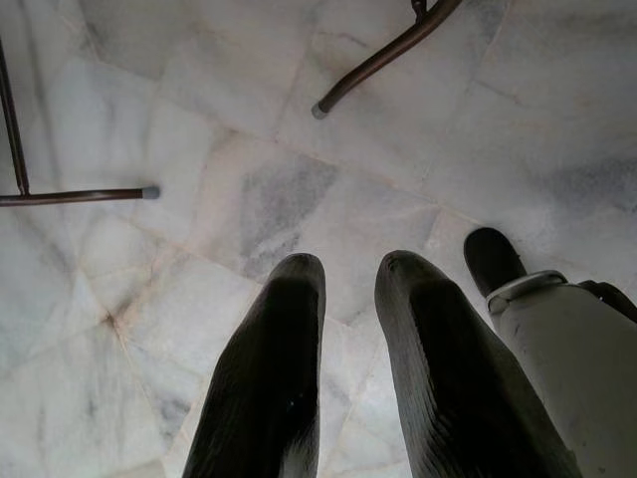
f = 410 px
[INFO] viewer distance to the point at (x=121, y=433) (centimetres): 89.9
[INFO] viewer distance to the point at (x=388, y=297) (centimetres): 8.8
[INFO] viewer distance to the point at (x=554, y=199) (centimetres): 60.3
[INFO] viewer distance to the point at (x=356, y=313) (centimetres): 70.2
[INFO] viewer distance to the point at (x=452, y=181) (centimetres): 64.2
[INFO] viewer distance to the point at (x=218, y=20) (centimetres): 78.6
